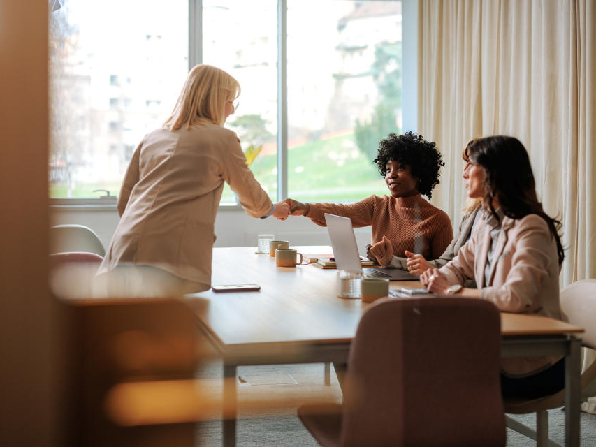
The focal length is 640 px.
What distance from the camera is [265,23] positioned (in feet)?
16.7

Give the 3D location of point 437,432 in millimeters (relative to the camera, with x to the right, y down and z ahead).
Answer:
(287, 430, 1310)

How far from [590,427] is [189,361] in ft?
8.99

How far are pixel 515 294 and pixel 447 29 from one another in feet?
11.4

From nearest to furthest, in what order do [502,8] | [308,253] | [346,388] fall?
[346,388] → [308,253] → [502,8]

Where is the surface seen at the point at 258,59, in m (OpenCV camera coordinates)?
(-0.31, -1.30, 5.10)

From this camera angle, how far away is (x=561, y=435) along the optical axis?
262 cm

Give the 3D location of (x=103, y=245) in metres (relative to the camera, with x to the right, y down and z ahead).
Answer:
(-0.81, 0.09, 2.66)

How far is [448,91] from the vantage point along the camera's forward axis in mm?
4641

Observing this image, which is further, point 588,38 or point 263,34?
point 263,34

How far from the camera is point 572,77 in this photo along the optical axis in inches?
122

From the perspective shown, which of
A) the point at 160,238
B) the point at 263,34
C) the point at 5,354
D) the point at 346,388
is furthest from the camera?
the point at 263,34

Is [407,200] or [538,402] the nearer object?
[538,402]

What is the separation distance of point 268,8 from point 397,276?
135 inches

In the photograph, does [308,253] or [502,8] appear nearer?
[308,253]

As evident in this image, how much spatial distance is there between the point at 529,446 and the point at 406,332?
158cm

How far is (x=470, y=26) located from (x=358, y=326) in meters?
3.60

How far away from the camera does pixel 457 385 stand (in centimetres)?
131

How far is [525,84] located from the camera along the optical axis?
3657mm

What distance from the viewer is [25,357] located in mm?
411

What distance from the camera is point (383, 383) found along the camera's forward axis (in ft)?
4.17

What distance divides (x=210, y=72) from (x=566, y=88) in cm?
201

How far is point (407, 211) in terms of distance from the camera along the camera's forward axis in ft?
9.28
